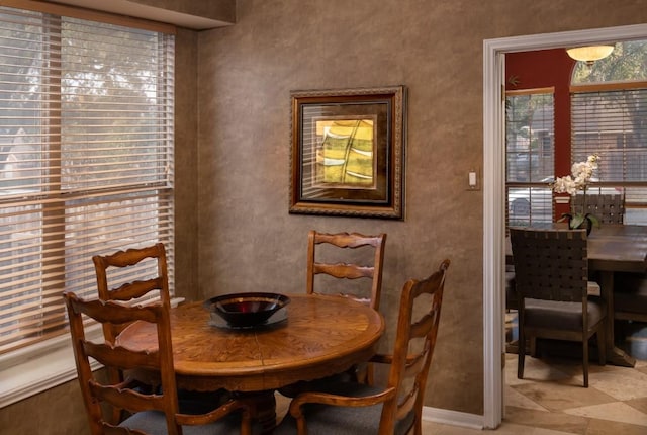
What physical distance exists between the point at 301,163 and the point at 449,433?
5.77ft

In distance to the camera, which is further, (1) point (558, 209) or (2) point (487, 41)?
(1) point (558, 209)

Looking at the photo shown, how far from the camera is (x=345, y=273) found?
11.8 feet

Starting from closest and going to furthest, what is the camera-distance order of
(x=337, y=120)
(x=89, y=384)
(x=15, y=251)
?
(x=89, y=384), (x=15, y=251), (x=337, y=120)

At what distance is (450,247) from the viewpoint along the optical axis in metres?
3.66

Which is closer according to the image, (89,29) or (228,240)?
(89,29)

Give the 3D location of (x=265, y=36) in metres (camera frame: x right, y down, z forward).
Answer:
(-0.36, -1.11, 4.11)

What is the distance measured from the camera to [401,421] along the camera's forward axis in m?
2.58

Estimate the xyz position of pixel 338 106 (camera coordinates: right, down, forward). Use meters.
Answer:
(0.09, -0.65, 3.92)

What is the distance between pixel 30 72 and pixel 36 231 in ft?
2.60

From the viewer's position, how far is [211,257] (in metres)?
4.38

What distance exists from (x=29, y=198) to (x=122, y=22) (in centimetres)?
115

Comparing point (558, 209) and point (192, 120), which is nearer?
point (192, 120)

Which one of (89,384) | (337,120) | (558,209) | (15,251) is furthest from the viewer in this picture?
(558,209)

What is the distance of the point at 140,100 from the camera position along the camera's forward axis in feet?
13.1

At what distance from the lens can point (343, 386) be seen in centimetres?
283

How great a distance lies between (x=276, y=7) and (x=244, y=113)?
0.68m

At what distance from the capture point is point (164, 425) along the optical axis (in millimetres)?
2496

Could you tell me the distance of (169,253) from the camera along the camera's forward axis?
424cm

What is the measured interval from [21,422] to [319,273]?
1676mm

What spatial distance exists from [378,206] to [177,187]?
1.31 metres

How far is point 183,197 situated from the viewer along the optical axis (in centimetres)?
430

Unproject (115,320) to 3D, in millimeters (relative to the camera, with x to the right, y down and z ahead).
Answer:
(-681, 336, 2189)
